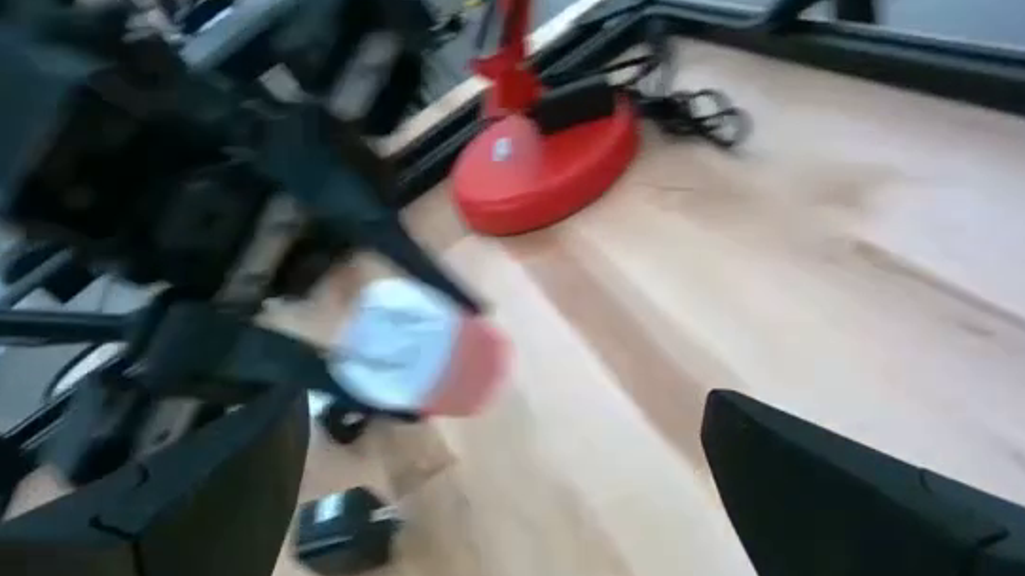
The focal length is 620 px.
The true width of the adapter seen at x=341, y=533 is 5.3cm.
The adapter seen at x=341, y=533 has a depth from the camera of 29.0cm.
